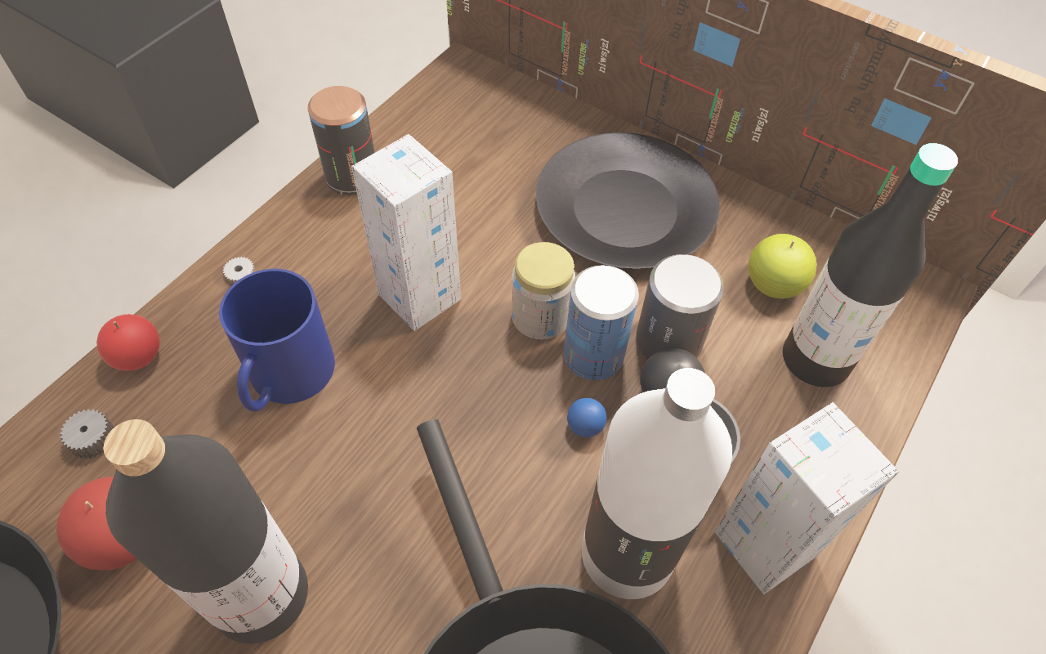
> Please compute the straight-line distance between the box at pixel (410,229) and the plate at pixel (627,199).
344 millimetres
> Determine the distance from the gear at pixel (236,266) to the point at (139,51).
1187 millimetres
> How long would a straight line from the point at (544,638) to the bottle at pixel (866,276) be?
430 millimetres
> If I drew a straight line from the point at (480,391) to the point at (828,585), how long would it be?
385 millimetres
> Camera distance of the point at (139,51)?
1845 millimetres
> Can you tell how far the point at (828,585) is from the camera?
758 millimetres
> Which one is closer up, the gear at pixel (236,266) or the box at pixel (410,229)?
the box
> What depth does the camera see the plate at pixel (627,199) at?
1018 millimetres
